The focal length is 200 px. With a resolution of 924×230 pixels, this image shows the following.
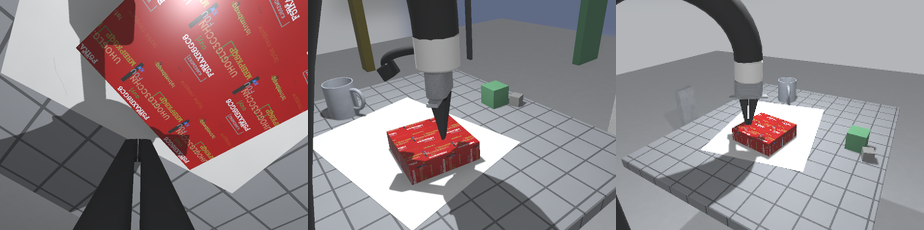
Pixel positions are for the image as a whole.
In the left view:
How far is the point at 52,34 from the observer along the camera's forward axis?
16.6cm

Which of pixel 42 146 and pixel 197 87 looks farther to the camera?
pixel 42 146

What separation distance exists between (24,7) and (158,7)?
0.377 ft

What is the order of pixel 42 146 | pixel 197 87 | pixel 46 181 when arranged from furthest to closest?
pixel 46 181
pixel 42 146
pixel 197 87

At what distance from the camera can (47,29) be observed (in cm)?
16.4

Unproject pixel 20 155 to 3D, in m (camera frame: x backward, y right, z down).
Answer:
(-0.234, -0.162, 0.050)

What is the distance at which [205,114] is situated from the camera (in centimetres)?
15.5

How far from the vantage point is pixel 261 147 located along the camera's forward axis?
8.70 inches

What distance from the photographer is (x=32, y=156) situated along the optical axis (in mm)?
234

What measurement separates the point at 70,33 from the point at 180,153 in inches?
5.50

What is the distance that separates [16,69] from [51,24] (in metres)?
0.058

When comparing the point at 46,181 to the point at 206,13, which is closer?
the point at 206,13

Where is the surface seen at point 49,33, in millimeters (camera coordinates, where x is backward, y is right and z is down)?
(-165, -90, -69)

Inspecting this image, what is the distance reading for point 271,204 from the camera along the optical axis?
10.53 inches

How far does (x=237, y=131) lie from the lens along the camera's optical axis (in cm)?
16.2

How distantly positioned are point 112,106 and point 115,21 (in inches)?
3.62

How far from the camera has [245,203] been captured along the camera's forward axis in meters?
0.268
